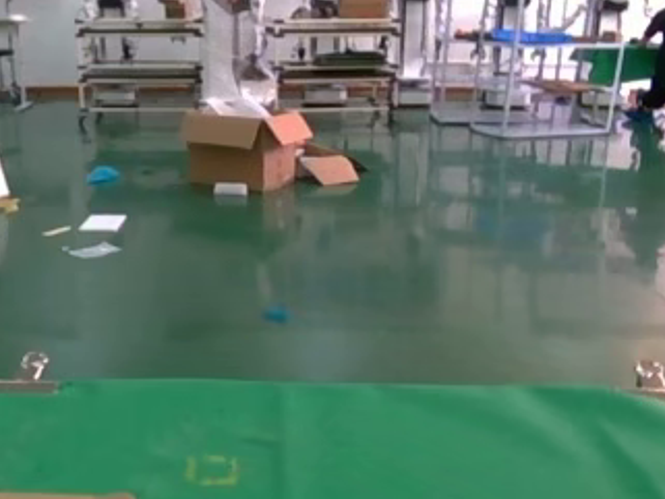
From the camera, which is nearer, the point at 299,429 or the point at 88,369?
the point at 299,429

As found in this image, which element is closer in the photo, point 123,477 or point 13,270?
point 123,477

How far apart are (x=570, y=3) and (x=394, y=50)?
1476 mm

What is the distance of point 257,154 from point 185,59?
3.029 m

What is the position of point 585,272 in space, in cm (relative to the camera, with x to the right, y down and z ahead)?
(112.0, 10.2, 377.0)

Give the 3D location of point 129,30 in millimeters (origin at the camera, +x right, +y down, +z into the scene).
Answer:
(-1643, -1777, 6420)

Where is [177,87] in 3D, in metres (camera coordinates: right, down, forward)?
(-1.332, -1.381, 6.841)

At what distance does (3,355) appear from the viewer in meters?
2.611

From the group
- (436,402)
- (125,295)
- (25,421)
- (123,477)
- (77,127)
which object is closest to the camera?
(123,477)

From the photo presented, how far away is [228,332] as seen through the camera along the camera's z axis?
293.5 centimetres

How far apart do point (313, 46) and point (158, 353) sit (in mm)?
4941

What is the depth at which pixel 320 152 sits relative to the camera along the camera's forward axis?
16.347 feet

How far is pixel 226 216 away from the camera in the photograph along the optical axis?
4.273 metres

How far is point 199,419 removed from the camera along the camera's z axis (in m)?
0.701

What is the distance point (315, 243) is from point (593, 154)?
3.117 m

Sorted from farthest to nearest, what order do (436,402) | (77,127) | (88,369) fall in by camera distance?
1. (77,127)
2. (88,369)
3. (436,402)

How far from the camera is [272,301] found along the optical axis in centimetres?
322.0

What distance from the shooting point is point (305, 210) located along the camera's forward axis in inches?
175.05

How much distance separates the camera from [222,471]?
629 millimetres

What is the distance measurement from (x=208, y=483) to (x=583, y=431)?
1.061 feet

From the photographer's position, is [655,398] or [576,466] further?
[655,398]

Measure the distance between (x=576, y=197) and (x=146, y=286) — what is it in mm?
2820

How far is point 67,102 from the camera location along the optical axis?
7427 millimetres
